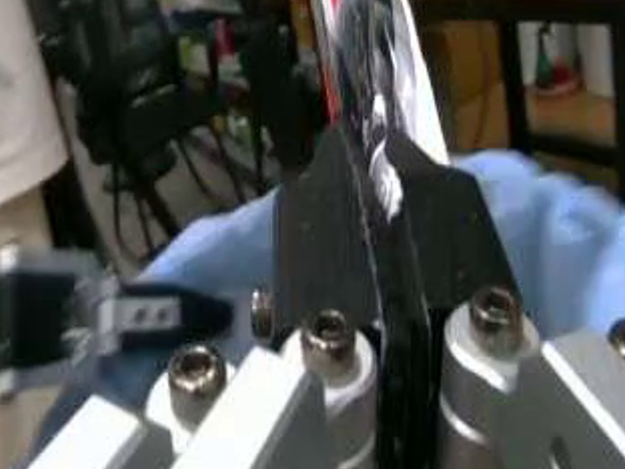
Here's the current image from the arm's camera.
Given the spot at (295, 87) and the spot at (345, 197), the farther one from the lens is the spot at (295, 87).
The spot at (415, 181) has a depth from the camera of 12 cm.
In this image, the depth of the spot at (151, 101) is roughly 254 cm.
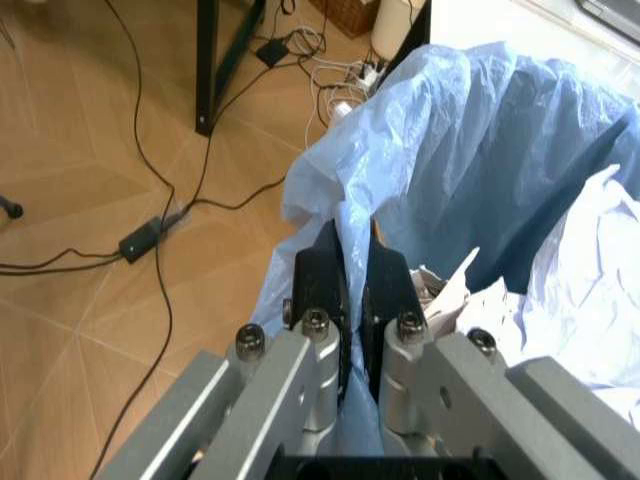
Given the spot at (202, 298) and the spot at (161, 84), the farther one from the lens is the spot at (161, 84).
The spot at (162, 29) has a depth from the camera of 141 cm.
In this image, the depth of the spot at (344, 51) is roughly 180 cm.
